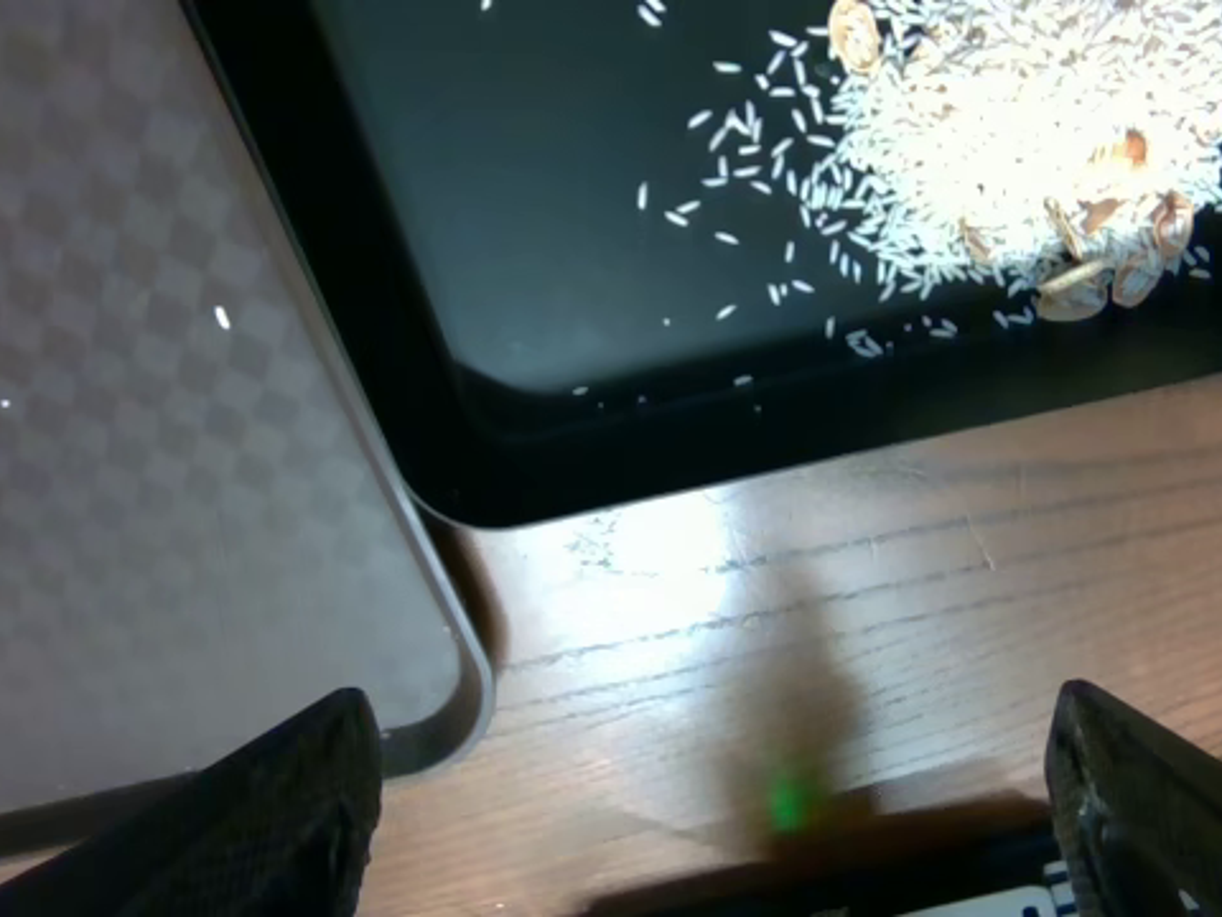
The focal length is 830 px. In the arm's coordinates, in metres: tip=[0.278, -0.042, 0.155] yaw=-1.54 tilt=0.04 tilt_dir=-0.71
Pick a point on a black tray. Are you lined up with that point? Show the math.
Black tray: at (505, 294)
Spot straight below the gripper: (687, 353)
Offset right in the image ≈ -0.053 m
Offset up in the image ≈ 0.018 m
Image right, in the arm's axes = (cos(yaw), sin(yaw)) = (cos(-1.54), sin(-1.54)) = (0.031, -1.000)
Image up, in the arm's axes = (-sin(yaw), cos(yaw)) = (1.000, 0.031)
Move = offset right × image right + offset up × image up = -0.053 × (0.031, -1.000) + 0.018 × (1.000, 0.031) = (0.016, 0.054) m
Goal = tip + move = (0.278, -0.042) + (0.016, 0.054) = (0.294, 0.012) m
Length of the move = √(0.016² + 0.054²) = 0.056 m
Lined up (within 0.02 m)? 0.056 ≥ 0.02, so no
